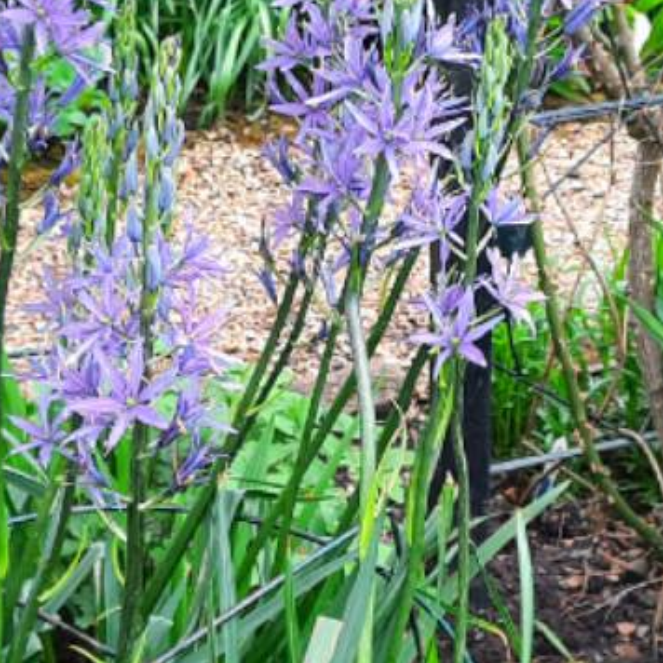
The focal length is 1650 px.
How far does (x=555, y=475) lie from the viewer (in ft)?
8.29

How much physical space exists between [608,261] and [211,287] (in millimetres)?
866

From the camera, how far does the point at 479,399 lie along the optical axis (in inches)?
88.5

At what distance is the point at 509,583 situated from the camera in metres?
2.33

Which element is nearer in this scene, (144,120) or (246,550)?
(144,120)

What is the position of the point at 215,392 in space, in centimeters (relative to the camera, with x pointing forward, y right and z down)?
(237, -17, 9)

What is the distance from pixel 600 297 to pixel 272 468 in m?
0.94

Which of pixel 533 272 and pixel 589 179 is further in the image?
pixel 589 179

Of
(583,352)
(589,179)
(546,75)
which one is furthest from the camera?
(589,179)

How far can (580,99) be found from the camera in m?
4.70

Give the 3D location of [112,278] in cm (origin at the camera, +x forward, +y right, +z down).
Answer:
(111, -15, -4)

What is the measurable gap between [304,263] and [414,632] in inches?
22.7

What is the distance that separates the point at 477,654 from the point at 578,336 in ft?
2.71

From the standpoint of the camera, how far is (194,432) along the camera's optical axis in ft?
4.02

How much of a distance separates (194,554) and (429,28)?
67 cm

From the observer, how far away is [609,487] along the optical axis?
2.34 metres

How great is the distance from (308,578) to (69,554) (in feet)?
1.30

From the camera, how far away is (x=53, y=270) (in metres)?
1.27

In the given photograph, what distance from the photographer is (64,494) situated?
55.4 inches

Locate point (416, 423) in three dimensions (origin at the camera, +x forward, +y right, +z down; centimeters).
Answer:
(265, 14, 15)

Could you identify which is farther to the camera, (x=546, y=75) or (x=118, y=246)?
(x=546, y=75)

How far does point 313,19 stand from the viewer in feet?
4.11

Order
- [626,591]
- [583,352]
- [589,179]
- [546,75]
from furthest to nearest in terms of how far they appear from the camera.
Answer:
[589,179] → [583,352] → [626,591] → [546,75]
